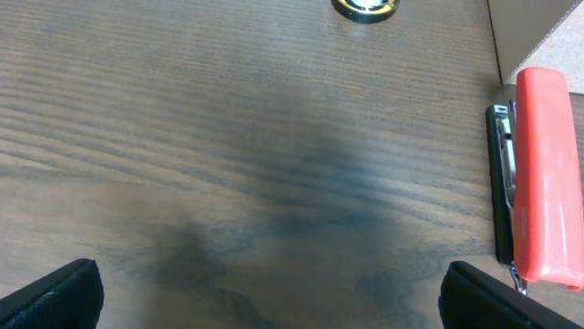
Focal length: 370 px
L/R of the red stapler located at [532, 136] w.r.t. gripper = Right.
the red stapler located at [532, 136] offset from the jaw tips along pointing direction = 8.0 cm.
